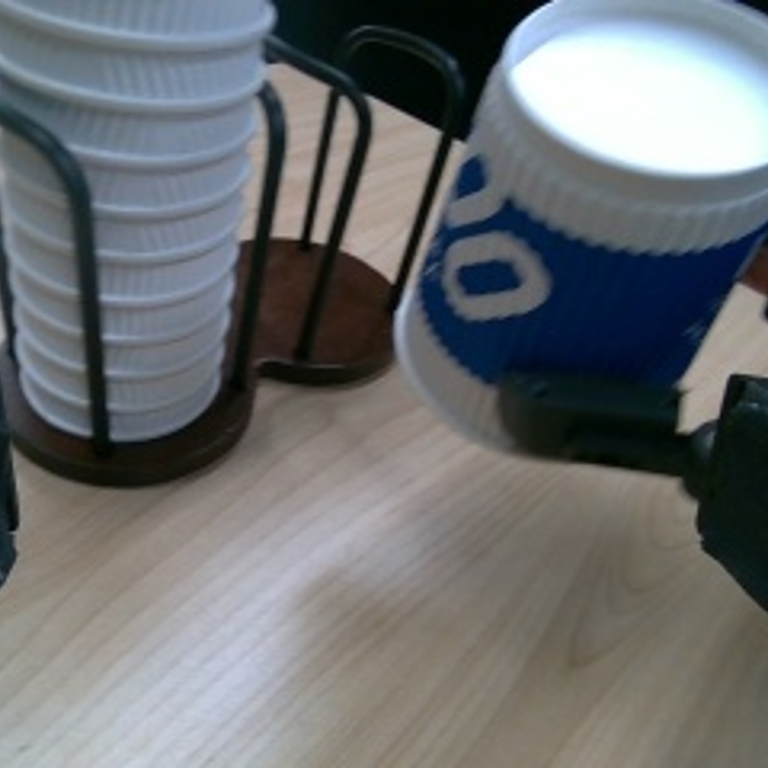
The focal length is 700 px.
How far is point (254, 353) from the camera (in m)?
0.31
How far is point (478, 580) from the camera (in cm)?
25.2
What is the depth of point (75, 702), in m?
0.20
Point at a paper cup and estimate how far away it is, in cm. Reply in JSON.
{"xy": [654, 107], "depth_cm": 13.2}
